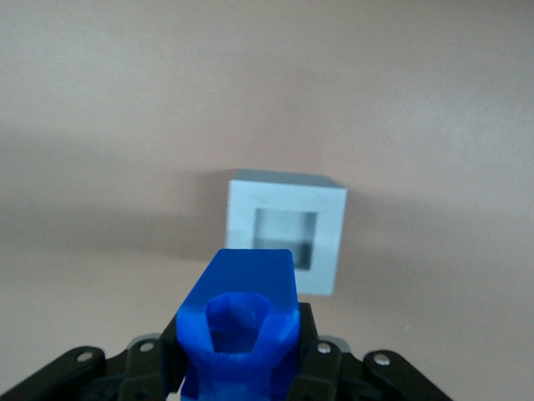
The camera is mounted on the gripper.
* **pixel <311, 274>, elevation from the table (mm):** 76
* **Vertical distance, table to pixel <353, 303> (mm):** 0
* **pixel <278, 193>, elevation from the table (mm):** 77
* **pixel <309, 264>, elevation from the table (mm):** 73
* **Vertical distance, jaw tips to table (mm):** 181
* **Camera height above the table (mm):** 322
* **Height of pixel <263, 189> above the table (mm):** 77
